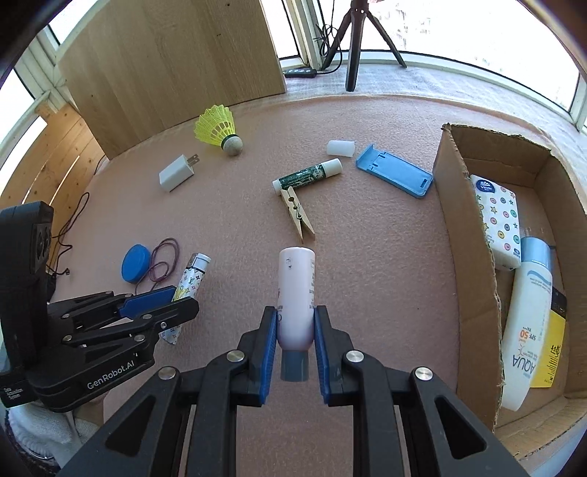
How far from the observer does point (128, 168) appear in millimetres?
378

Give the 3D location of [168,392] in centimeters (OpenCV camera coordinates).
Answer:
(-4.0, 4.4, 5.4)

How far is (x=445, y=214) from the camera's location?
0.552 ft

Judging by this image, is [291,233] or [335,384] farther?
[291,233]

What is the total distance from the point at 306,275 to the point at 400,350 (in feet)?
0.31

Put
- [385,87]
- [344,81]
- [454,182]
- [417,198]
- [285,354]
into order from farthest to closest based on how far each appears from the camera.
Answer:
[344,81], [385,87], [417,198], [454,182], [285,354]

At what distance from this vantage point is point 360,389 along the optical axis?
0.06 meters

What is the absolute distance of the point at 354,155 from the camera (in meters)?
0.23

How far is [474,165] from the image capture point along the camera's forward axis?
0.16 metres

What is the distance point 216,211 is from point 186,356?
15.5cm

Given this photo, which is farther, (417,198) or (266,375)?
(417,198)

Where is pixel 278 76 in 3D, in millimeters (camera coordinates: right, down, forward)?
(-28, -307, 303)

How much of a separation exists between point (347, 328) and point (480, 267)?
10.4 centimetres

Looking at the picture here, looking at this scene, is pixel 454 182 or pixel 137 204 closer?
pixel 454 182

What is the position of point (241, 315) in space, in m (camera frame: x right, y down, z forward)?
(-0.045, 0.051, 0.183)

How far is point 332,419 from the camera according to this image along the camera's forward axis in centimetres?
13.2

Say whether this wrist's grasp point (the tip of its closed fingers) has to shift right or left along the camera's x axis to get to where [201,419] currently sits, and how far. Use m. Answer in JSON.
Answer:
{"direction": "left", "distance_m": 0.027}

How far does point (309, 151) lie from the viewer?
0.24m

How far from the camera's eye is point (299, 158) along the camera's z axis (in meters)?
0.24

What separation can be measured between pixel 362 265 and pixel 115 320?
0.21 meters

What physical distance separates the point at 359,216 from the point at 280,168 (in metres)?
0.11

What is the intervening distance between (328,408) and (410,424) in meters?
0.10

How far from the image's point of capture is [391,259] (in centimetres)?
17.2

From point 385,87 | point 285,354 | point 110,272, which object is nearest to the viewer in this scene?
point 285,354

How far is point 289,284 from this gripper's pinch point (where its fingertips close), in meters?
0.03

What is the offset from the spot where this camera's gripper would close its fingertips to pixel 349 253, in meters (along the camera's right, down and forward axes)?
(0.044, -0.037, 0.054)

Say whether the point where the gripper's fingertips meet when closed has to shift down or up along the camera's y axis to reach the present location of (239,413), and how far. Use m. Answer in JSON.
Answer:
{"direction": "down", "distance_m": 0.093}
